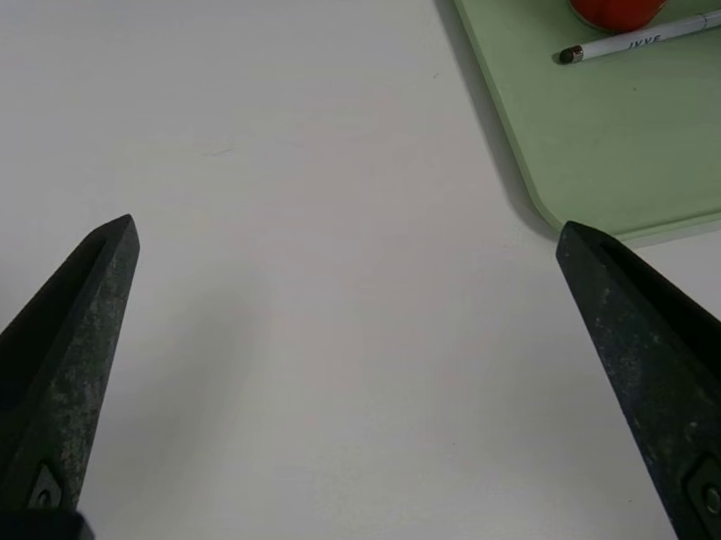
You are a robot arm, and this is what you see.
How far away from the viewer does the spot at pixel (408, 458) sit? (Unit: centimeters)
The estimated depth of the spot at pixel (408, 458) from the camera is 25.4 cm.
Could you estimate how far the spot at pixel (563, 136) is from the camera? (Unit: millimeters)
Measured from the camera, the spot at pixel (563, 136) is 315 mm away.
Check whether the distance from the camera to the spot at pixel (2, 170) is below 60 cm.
yes
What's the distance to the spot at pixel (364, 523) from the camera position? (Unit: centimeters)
The spot at pixel (364, 523) lies at roughly 24.3 cm from the camera.
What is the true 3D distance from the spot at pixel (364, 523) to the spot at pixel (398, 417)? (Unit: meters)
Taking depth into account, the spot at pixel (364, 523) and the spot at pixel (398, 417) are 0.047 m apart.
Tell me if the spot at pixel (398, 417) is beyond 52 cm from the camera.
no
